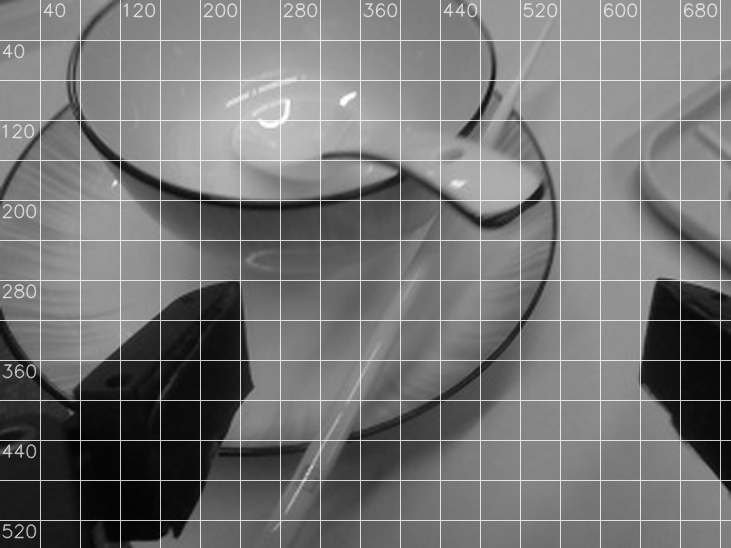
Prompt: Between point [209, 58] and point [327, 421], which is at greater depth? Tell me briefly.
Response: Probably point [209, 58].

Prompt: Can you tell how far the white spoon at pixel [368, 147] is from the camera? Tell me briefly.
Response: Somewhere near 11.7 centimetres.

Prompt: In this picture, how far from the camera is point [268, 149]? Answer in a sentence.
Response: Its depth is about 17.5 centimetres.

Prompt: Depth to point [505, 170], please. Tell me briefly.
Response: Close to 9.6 centimetres.

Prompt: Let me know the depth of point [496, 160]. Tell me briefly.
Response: Depth: 9.9 centimetres.

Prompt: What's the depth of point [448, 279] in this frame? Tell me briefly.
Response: About 17.2 centimetres from the camera.

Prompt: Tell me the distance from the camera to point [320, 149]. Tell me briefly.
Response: Close to 17.2 centimetres.

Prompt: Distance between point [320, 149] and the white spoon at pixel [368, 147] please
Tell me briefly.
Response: Best guess: 5.9 centimetres.

